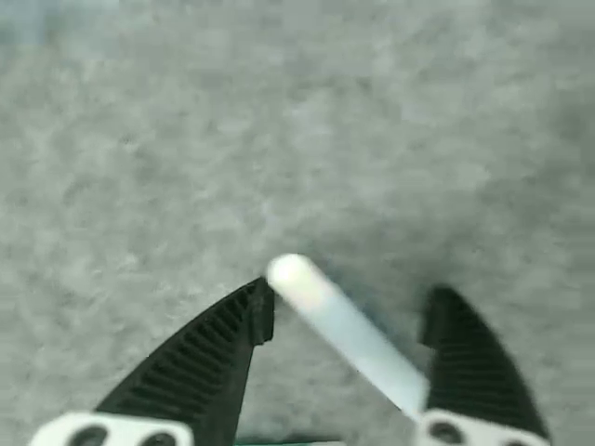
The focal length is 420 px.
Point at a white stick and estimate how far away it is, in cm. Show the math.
Pixel: (346, 333)
Edges: (335, 348), (367, 317)
Size in the image = sqrt((367 - 335)**2 + (348 - 317)**2) = 45 px
Real size ~ 1.3 cm
Depth = focal length * real size / size in the image = 420 * 1.3 / 45 = 12.1 cm
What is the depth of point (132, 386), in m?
0.084
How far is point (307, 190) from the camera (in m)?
0.106
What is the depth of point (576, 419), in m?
0.141
